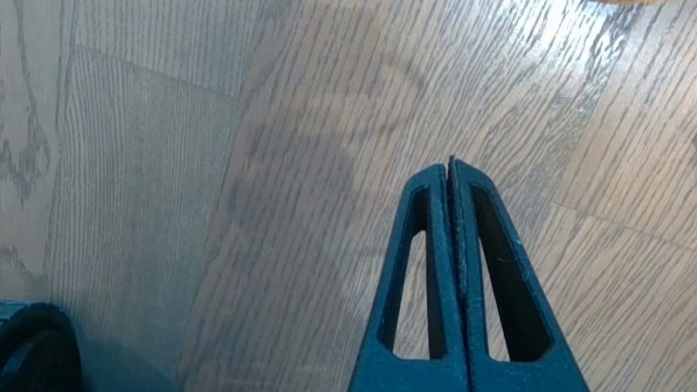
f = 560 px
closer: the spot at pixel (x=591, y=154) or the spot at pixel (x=33, y=343): The spot at pixel (x=591, y=154).
measured distance the spot at pixel (x=591, y=154) to the spot at pixel (x=182, y=188): 32 centimeters.
distance from camera to the spot at pixel (x=40, y=377): 48 centimeters.
range to the spot at pixel (x=97, y=175): 47 centimeters.
the spot at pixel (x=183, y=336) camera distance: 51 centimeters.
estimated depth of the spot at pixel (x=182, y=188): 46 centimeters.
the spot at pixel (x=127, y=195) z distance from camera: 47 centimeters.
